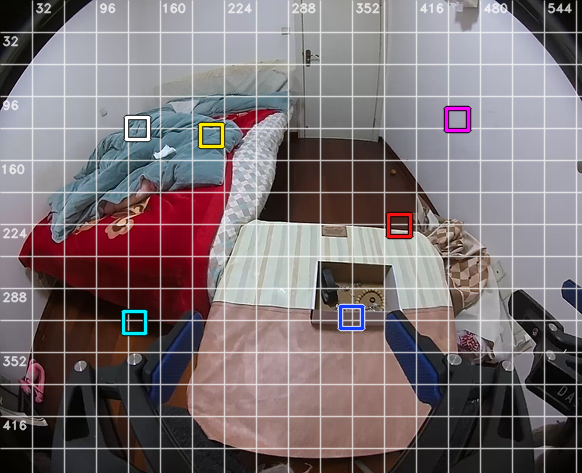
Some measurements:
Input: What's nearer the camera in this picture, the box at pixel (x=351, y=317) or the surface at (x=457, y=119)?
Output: box at pixel (x=351, y=317)
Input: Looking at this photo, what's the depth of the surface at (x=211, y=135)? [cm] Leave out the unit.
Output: 93.6
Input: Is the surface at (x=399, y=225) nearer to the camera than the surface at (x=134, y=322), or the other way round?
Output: surface at (x=134, y=322)
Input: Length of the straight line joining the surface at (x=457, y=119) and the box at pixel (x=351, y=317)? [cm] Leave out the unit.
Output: 134.1
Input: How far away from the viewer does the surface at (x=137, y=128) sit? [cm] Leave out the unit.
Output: 101.0
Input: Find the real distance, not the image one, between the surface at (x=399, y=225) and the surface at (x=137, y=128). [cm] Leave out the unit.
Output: 182.6
